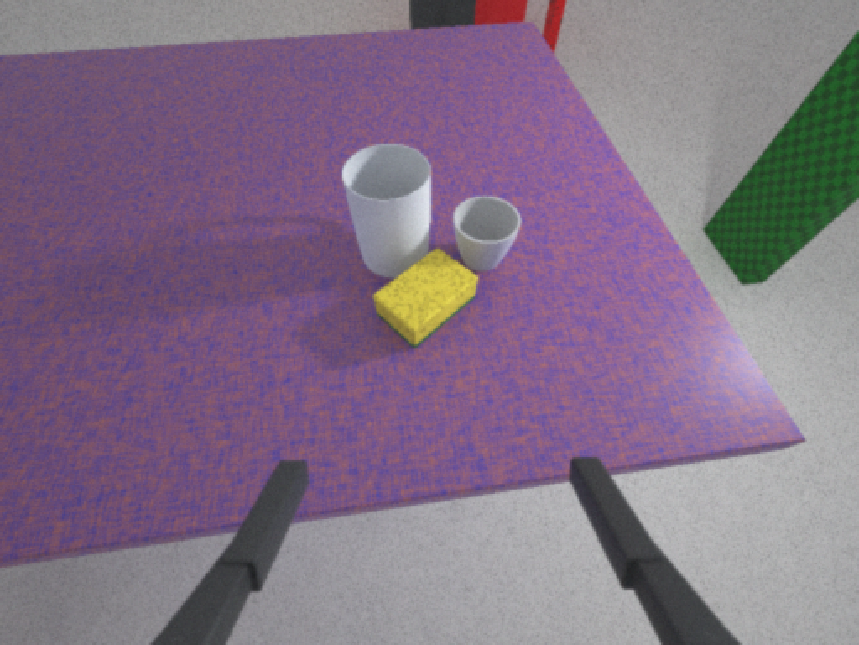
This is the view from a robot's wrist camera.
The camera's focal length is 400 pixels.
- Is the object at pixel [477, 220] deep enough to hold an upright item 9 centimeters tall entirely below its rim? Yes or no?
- no
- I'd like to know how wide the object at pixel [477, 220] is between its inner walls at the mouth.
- 6 centimeters
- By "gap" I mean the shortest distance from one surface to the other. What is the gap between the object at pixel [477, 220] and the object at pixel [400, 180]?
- 2 centimeters
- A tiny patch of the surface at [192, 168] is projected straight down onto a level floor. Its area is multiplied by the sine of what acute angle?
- 90°
